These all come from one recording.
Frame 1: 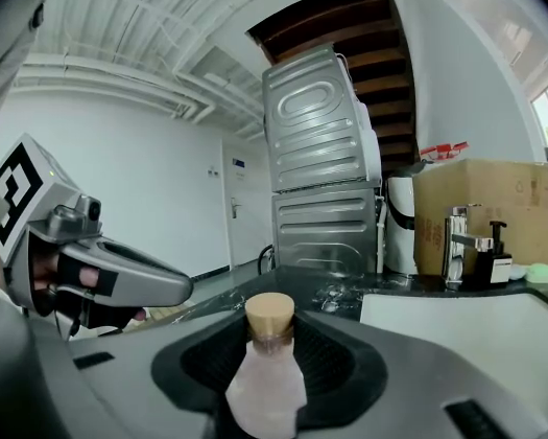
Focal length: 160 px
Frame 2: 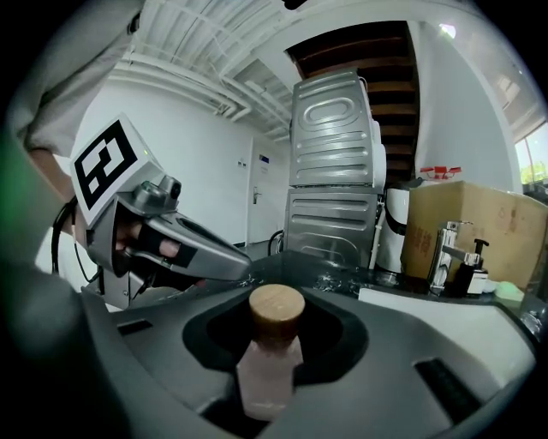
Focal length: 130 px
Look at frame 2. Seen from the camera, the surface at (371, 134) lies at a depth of 0.48 metres.
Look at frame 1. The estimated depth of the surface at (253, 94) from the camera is 1.98 metres.
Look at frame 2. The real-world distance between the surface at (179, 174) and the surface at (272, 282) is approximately 1.84 metres.
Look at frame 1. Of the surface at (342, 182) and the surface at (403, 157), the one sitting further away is the surface at (403, 157).
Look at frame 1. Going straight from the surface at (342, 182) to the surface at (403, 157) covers 1.89 metres.
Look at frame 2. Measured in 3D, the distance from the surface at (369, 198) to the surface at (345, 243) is 0.25 metres.
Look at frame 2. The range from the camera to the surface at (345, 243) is 0.60 metres.
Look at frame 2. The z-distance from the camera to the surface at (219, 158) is 1.78 metres.
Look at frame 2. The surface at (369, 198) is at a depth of 0.52 metres.
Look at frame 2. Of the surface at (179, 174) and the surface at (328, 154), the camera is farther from the surface at (179, 174).
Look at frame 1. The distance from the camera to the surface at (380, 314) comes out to 0.22 metres.
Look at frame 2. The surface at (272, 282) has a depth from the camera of 0.26 metres.
